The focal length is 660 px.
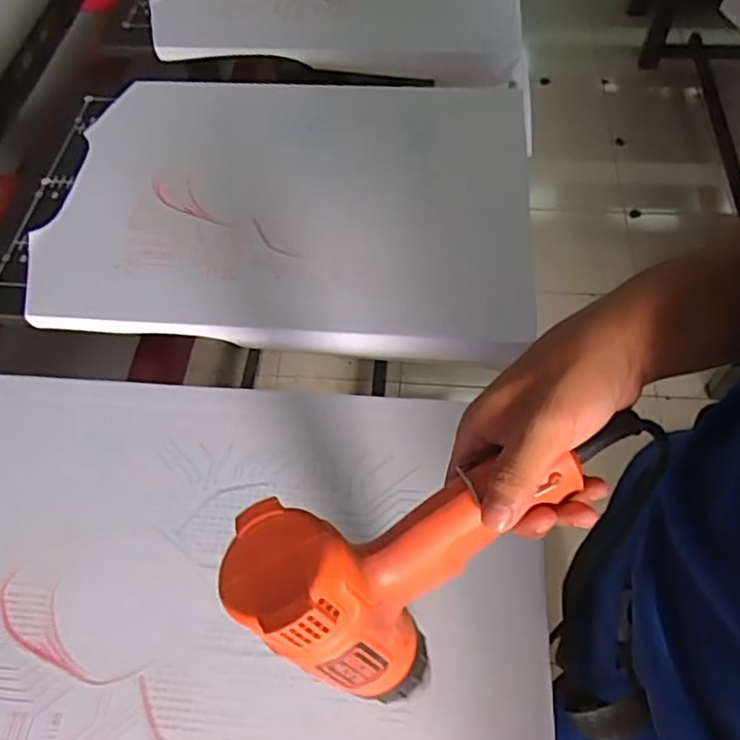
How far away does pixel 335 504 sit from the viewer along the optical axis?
0.56 metres

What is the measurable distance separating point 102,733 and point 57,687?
0.05 meters

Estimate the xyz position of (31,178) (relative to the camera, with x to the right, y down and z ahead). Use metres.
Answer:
(-0.447, -0.253, 0.871)

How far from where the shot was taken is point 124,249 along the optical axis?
2.414 feet

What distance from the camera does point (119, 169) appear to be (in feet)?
2.71

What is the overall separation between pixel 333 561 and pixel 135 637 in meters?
0.28

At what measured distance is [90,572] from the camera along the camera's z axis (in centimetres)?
53.5

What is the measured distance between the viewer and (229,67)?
0.94 m

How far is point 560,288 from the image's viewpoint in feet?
7.05

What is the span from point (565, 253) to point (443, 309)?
1518mm

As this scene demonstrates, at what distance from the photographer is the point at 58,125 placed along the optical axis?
3.120ft

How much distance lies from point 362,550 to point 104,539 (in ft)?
1.00

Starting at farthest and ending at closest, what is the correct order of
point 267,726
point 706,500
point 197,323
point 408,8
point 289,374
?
point 408,8 > point 289,374 > point 197,323 > point 267,726 > point 706,500

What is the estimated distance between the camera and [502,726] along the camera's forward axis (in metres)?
0.46

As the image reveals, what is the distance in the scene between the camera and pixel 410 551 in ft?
1.11

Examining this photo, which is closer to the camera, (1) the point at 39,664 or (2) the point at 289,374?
(1) the point at 39,664

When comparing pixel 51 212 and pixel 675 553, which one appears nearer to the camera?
pixel 675 553

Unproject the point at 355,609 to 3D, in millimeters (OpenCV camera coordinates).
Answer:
(-7, 119, 327)

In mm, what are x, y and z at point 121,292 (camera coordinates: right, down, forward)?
(-261, -82, 695)

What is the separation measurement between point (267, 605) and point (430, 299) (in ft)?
1.61

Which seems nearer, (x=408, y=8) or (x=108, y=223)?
(x=108, y=223)

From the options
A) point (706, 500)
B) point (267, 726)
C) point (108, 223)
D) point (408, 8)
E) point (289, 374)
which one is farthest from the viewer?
point (408, 8)

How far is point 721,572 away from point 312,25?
1008 mm
